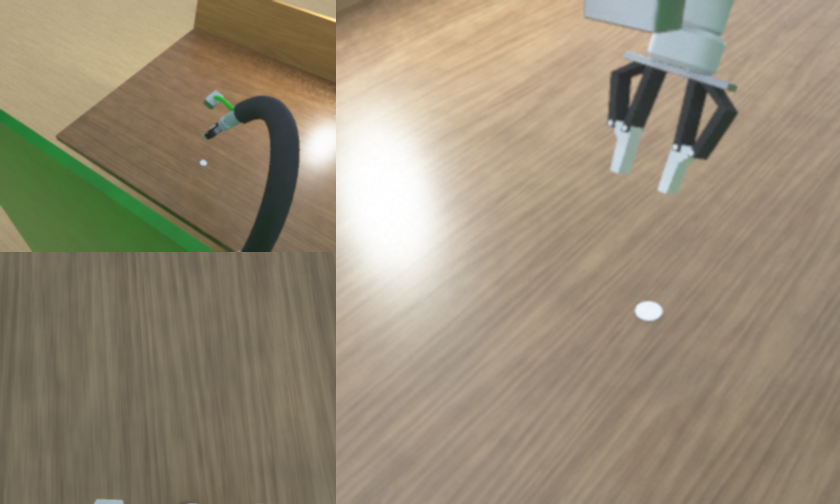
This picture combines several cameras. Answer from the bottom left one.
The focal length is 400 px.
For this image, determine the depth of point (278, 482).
28.0 cm or so.
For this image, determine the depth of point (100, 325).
31.9 cm or so.
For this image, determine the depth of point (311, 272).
31.6 cm or so.
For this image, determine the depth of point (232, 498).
27.9 cm or so.
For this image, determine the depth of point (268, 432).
28.9 cm or so.
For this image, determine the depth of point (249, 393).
29.7 cm or so.
